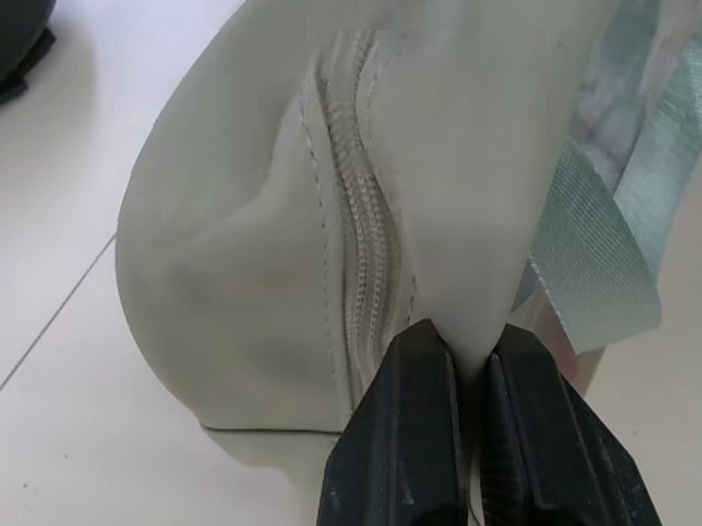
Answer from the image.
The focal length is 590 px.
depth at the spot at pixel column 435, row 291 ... 9 centimetres
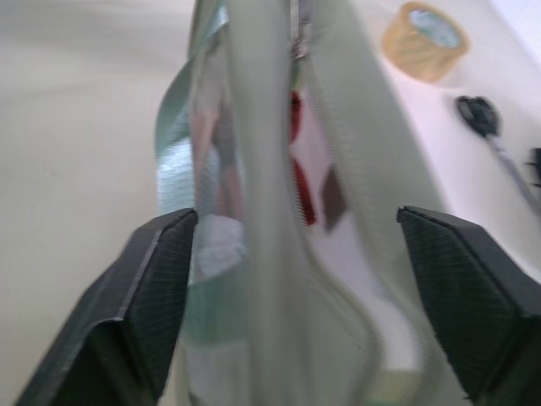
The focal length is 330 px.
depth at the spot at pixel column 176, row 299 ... 8 centimetres
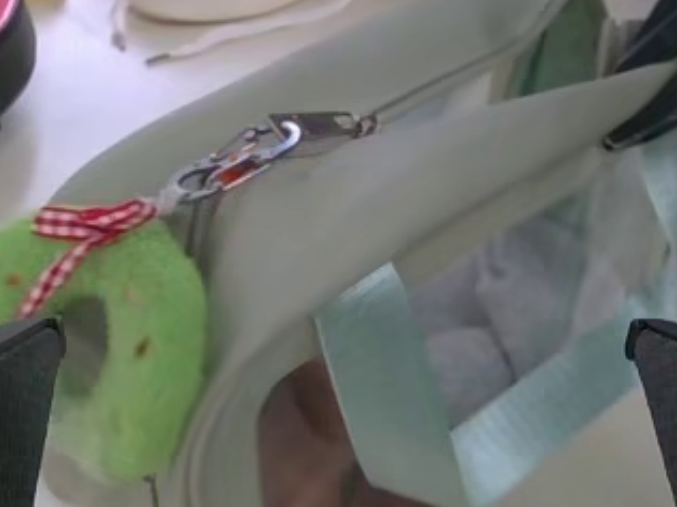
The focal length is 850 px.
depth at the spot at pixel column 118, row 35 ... 57 centimetres
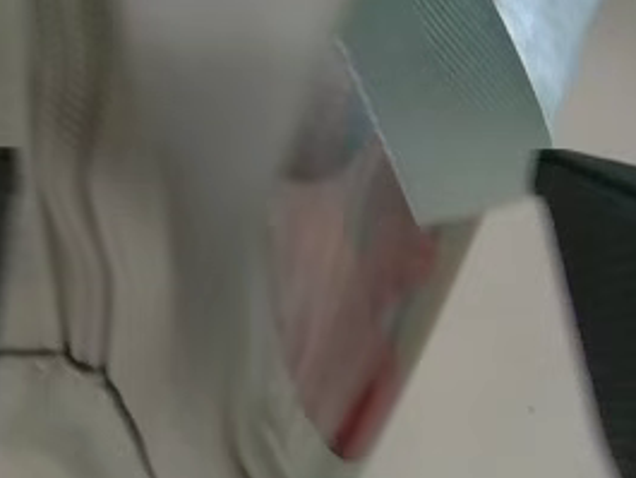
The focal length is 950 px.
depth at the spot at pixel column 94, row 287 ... 12 centimetres
